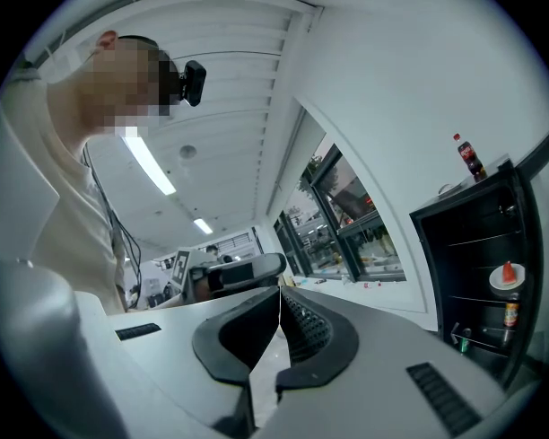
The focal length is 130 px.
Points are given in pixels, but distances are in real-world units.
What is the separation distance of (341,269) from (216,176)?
2660 millimetres

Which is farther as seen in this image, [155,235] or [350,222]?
[155,235]

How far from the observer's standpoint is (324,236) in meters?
2.061

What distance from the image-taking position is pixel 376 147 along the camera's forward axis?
26.26 inches

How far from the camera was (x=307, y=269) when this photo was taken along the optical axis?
2921 mm

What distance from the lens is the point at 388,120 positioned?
0.522 m

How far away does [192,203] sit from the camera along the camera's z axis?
8.710 ft

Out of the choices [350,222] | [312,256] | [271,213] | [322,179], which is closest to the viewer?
[350,222]

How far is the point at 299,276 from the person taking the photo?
3.310 meters

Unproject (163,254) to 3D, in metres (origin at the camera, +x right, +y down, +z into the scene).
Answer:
(-3.888, 1.210, 3.965)

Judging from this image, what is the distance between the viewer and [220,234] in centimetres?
421.1

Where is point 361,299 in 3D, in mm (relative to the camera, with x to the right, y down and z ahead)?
(889, 821, 1118)

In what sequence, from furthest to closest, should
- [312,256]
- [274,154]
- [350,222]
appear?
1. [312,256]
2. [274,154]
3. [350,222]

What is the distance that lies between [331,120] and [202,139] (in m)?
1.617

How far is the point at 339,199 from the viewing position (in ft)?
5.046

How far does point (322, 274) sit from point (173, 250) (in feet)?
15.901

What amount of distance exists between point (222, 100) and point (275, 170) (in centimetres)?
138.1

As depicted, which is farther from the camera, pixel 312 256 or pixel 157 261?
pixel 157 261

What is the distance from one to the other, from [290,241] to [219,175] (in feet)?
6.733

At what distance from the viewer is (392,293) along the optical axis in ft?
2.744

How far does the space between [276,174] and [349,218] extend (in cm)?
157.3

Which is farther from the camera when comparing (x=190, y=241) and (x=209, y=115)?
(x=190, y=241)

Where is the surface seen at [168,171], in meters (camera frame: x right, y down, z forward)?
(-1.648, -0.735, 1.753)
